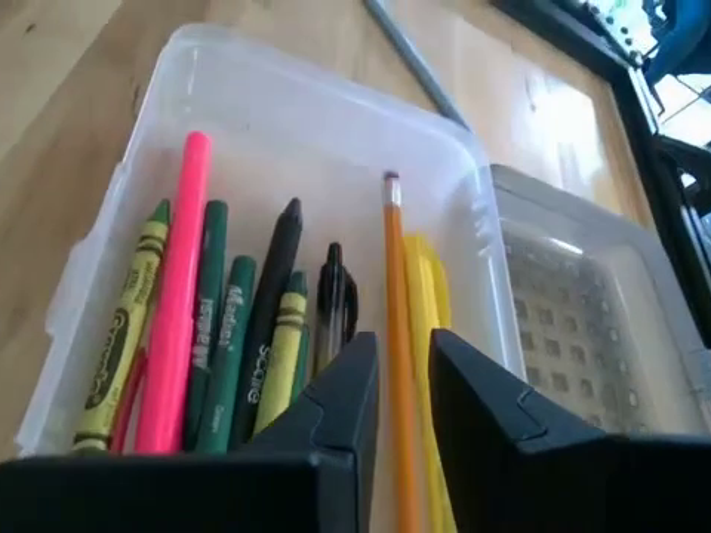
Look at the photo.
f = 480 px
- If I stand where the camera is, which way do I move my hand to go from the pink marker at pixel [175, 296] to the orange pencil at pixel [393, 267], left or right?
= right
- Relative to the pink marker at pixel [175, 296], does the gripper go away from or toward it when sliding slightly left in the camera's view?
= toward
